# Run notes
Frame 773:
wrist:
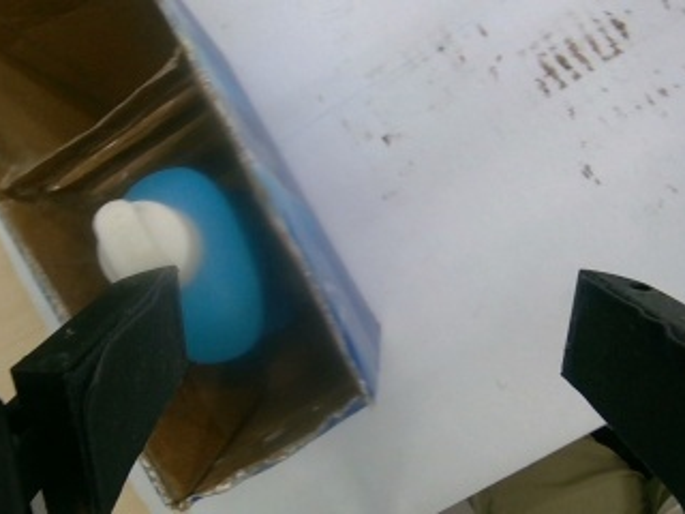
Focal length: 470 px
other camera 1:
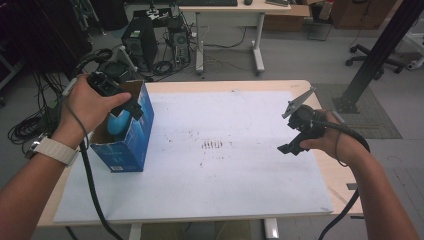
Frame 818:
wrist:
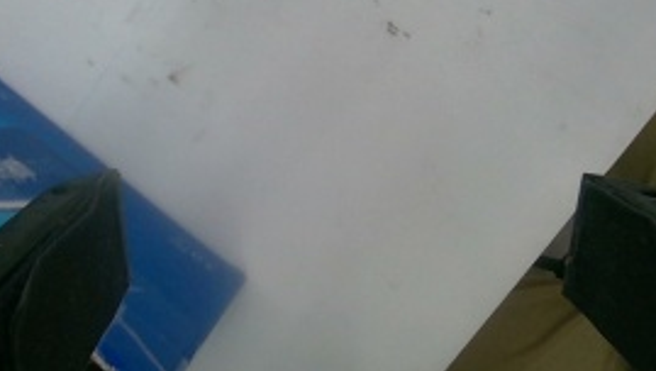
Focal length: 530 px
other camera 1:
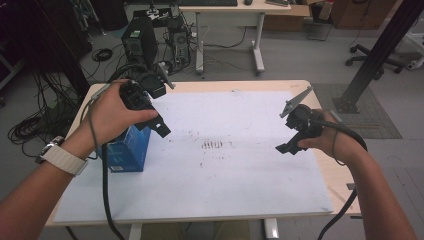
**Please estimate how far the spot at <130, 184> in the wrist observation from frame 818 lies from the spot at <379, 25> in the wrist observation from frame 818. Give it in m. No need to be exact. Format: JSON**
{"estimate_m": 0.19}

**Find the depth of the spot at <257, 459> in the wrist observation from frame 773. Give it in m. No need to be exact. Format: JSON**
{"estimate_m": 0.19}

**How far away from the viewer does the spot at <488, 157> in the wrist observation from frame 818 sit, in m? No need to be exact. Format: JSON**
{"estimate_m": 0.34}

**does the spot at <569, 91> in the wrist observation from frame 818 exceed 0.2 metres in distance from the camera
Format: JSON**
{"estimate": true}

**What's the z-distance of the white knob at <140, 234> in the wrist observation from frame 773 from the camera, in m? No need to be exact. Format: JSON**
{"estimate_m": 0.15}

